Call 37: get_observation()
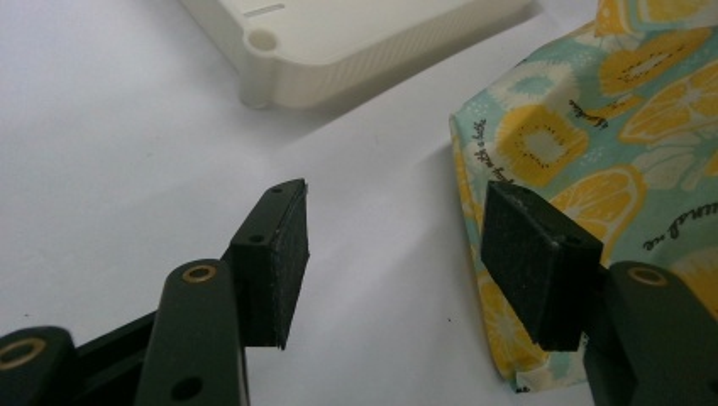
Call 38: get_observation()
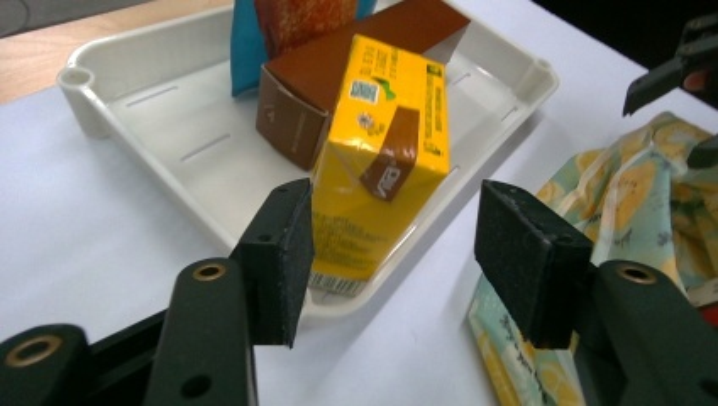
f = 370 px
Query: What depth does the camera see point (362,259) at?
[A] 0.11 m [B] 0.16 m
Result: B
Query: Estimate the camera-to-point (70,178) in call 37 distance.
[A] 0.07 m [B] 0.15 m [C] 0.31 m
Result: B
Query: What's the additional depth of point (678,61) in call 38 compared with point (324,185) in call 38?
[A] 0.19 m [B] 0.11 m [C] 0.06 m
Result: B
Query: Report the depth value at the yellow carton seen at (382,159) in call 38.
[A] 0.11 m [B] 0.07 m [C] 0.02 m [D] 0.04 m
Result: A
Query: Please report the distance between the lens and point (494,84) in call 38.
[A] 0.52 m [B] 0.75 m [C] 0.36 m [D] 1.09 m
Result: C
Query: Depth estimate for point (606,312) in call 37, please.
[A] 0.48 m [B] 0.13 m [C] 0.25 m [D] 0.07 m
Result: D
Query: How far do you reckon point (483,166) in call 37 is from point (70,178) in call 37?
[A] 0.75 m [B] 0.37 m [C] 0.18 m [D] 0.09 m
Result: C
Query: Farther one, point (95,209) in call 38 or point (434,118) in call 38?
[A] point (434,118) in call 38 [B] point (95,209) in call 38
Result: B
